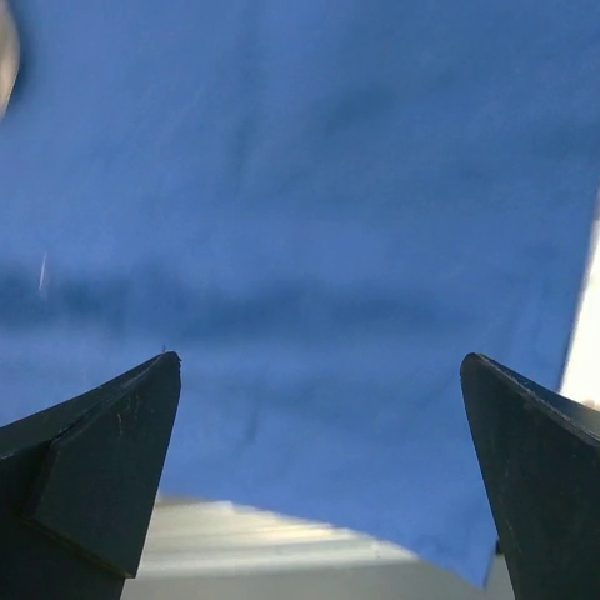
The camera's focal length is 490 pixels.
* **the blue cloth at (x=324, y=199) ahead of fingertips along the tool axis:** 10.3 centimeters
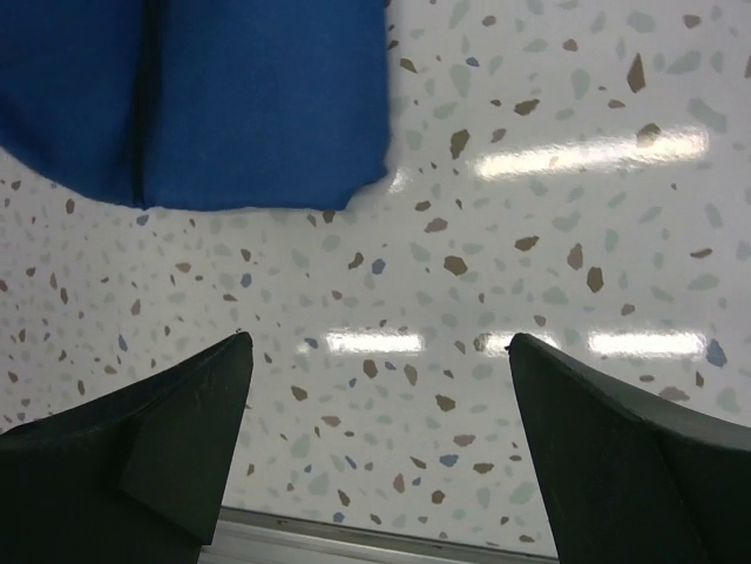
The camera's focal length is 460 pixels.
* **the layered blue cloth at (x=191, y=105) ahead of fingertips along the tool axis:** 30.9 centimeters
